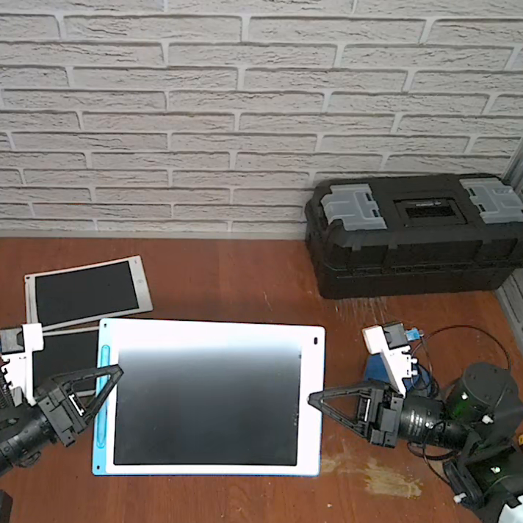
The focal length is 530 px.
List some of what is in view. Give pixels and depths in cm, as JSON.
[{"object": "black plastic toolbox", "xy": [427, 234], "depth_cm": 100.1}]
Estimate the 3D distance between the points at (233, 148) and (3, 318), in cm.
58.8
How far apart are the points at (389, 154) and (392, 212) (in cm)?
15.3
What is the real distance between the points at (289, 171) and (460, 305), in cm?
45.5
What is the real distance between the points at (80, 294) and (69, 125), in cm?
34.2
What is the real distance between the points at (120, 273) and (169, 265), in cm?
10.9
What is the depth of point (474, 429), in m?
0.59
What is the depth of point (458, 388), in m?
0.59
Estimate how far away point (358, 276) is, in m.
1.03
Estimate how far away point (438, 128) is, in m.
1.06
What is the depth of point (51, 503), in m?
0.86
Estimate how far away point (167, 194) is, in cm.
118.1
